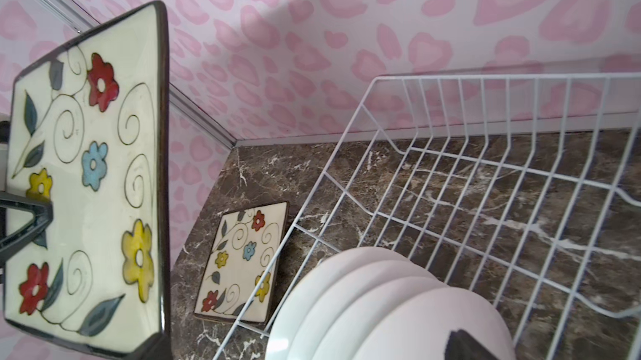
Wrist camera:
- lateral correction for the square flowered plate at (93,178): Left.
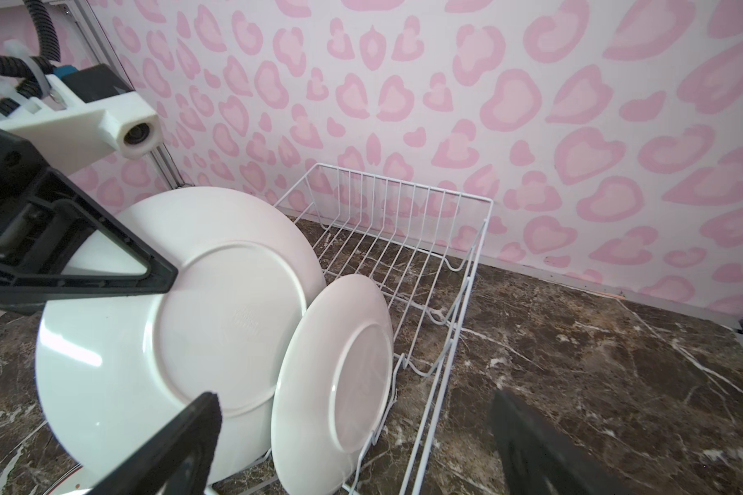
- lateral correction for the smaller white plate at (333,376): Left.
